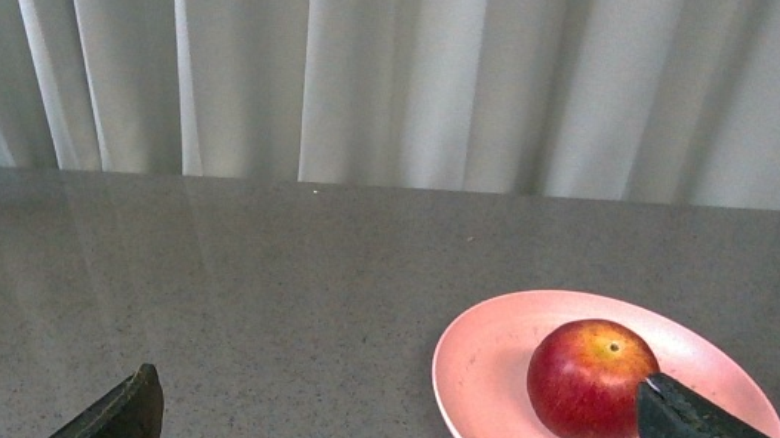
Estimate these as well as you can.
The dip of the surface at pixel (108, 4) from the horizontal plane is 82°.
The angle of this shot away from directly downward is 63°.
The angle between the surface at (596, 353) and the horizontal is 18°.
